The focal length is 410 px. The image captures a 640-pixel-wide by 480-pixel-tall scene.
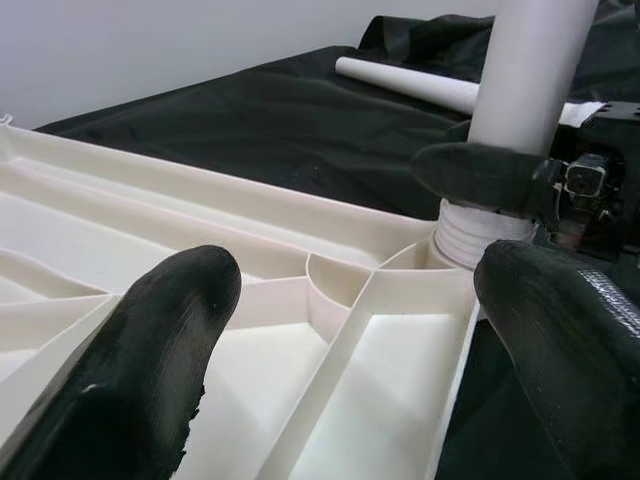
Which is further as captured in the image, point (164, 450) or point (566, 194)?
point (566, 194)

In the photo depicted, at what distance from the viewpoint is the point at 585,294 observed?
0.068 m

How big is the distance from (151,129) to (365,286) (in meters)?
0.321

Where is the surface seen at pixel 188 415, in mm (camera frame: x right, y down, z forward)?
(-26, 32, 75)

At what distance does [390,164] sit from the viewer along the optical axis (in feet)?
1.175

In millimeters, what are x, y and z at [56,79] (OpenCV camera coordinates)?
(-281, -171, 411)

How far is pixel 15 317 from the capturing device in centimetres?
17.8

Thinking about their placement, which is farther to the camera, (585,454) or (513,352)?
(513,352)

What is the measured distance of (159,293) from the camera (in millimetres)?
70

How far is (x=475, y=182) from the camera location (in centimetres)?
17.6

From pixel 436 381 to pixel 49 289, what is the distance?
0.201 metres

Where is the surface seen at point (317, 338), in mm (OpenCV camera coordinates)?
(-4, 44, 186)

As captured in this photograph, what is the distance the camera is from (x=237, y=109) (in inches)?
18.13

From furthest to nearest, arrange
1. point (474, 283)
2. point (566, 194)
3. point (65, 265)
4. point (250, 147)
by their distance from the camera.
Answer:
point (250, 147) > point (65, 265) > point (566, 194) > point (474, 283)

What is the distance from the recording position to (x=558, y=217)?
0.164 meters

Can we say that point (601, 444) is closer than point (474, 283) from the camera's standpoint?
Yes

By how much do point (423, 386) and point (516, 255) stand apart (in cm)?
9.3

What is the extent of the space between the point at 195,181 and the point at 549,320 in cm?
23.6

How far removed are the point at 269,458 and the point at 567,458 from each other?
9.7 cm

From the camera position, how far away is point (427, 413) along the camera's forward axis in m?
0.153

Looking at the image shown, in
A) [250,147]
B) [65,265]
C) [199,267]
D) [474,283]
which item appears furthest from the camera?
[250,147]

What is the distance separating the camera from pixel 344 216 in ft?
0.756

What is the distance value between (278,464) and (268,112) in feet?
1.304
